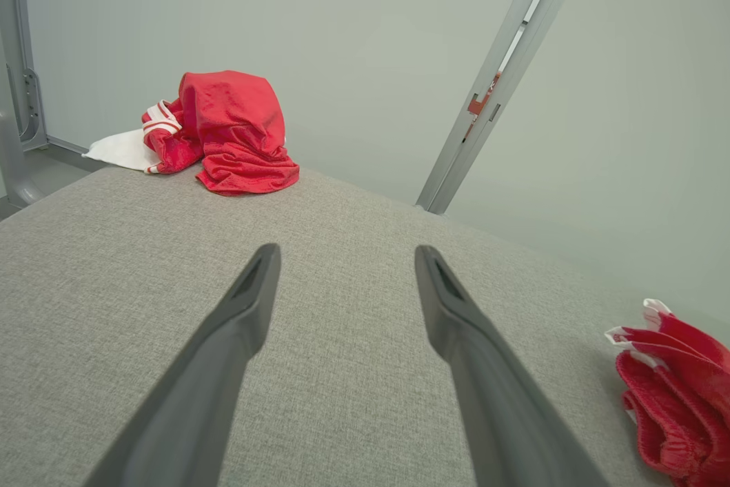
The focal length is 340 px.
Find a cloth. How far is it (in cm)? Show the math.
Pixel: (222, 123)
Edge pixels: (144, 138), (284, 128)
Apparent size = sqrt((284 - 144)**2 + (138 - 128)**2) = 140 px
True size ~ 15.2 cm
Distance from the camera = focal length * true size / apparent size = 340 * 15.2 / 140 = 36.9 cm
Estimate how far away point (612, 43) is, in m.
0.572
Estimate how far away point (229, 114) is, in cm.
35.9
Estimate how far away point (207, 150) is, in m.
0.364
